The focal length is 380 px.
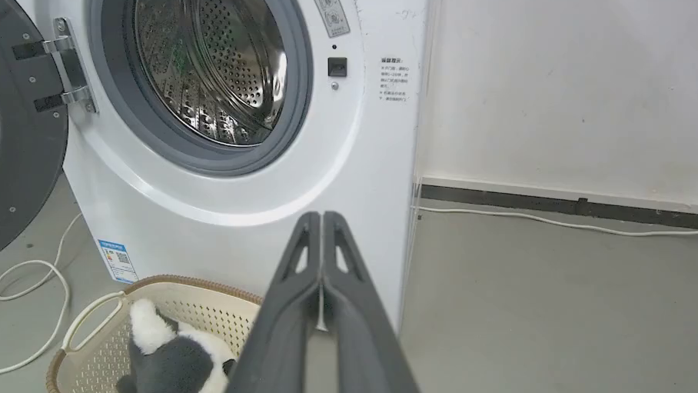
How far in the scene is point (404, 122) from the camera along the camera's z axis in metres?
0.438

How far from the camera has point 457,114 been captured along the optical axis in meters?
0.970

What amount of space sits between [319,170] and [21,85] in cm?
42.6

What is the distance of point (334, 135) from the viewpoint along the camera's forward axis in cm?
48.7

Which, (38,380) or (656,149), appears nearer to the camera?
(38,380)

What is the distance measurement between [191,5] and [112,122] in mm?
267

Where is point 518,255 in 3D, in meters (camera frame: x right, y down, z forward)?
(0.385, 0.135, 0.902)

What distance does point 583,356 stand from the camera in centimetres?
67.3

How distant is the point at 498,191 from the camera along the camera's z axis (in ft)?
3.405

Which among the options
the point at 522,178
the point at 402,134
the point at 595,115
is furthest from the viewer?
the point at 522,178

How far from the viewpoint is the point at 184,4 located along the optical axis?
0.646 m

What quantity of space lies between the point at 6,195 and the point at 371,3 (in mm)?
560

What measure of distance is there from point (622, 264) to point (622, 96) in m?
0.367

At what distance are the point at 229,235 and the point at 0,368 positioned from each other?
0.510m

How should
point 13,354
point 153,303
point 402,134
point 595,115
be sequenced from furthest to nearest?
point 595,115, point 13,354, point 153,303, point 402,134

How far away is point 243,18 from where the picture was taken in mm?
735

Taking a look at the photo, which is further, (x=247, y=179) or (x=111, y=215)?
(x=111, y=215)

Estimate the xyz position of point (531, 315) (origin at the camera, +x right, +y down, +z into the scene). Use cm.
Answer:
(34.7, 22.7, 75.1)

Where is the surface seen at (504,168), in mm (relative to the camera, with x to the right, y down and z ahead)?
(396, -72, 1013)

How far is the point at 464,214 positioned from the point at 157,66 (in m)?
0.813

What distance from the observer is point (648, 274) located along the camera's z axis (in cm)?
84.3

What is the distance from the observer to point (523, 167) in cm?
99.9

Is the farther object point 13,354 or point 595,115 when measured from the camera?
point 595,115
